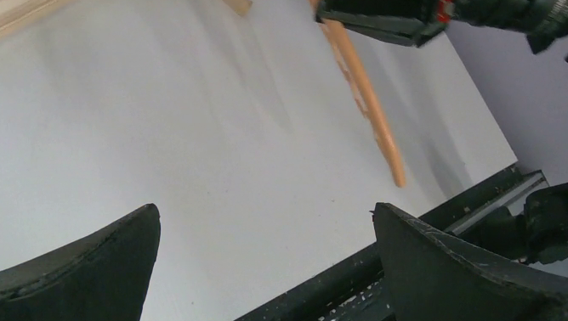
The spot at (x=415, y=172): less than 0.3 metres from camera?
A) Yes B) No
B
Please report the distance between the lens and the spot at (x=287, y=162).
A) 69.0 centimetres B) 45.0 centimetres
B
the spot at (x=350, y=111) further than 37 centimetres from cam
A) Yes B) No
A
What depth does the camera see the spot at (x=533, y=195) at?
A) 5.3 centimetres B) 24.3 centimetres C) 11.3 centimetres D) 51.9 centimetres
D
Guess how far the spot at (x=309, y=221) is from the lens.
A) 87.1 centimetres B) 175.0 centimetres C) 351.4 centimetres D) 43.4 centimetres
D
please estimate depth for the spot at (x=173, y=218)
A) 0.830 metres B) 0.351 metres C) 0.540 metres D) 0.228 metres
B
